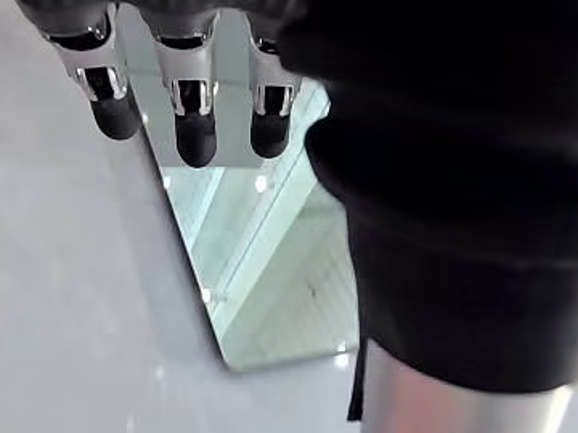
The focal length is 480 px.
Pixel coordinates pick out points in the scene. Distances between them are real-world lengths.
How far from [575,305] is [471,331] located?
0.038ft

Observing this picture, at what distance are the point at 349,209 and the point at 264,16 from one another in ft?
0.144

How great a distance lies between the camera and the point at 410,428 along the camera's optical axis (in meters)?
0.074

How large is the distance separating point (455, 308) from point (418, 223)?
0.041 feet

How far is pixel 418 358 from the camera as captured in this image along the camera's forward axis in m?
0.069

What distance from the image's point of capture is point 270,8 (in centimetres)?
7.9

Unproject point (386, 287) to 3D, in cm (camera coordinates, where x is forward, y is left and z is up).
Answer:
(6.7, -1.3, -1.0)

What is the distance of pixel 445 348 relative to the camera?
2.56 inches

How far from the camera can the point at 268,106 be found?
0.559ft

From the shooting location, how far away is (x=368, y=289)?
7.1 centimetres

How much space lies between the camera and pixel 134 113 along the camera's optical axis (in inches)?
7.65

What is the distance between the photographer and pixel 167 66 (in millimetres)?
164

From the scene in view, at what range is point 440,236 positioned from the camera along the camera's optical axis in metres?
0.057

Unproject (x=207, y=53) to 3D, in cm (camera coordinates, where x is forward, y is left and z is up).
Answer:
(16.2, 2.7, 5.4)

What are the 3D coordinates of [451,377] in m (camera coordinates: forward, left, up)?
(0.067, -0.022, -0.022)
